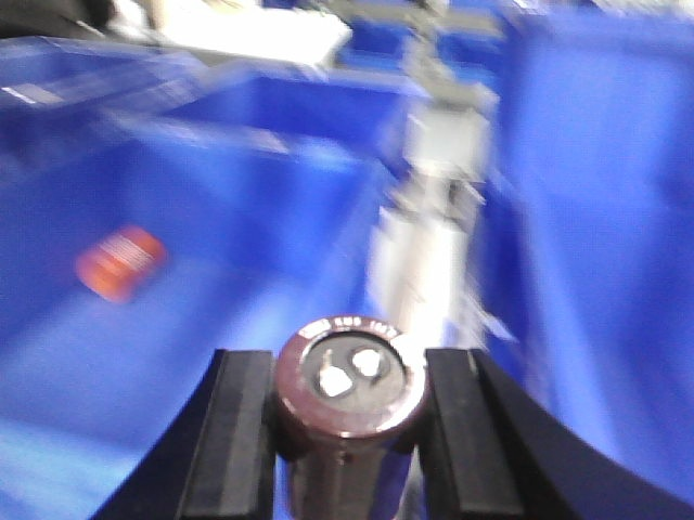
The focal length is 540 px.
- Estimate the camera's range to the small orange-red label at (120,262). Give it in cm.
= 59.5
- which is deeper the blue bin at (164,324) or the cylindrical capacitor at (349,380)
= blue bin
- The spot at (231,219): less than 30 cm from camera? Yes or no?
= No
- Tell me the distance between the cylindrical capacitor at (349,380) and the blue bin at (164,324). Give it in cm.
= 49.6
